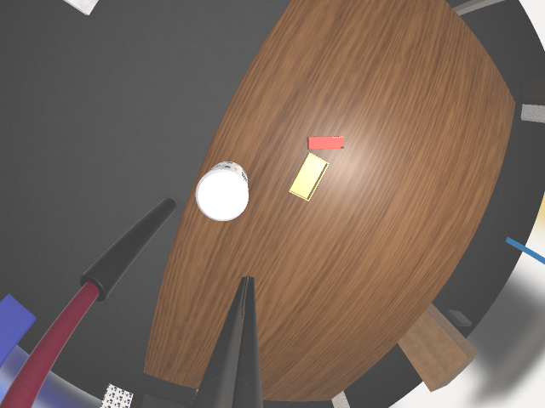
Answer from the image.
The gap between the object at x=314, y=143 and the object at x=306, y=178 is 5mm.
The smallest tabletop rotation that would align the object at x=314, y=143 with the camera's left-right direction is 4 deg.
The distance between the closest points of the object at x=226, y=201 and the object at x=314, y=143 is 122mm.
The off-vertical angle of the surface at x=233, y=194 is 90 deg.
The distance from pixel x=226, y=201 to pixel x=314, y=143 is 198mm.
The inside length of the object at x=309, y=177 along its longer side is 78mm.
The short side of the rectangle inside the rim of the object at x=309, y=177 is 40mm.
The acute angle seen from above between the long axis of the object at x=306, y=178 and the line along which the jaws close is 64 deg.
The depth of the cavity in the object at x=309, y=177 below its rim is 12mm.
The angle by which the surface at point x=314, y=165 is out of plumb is 90 deg.
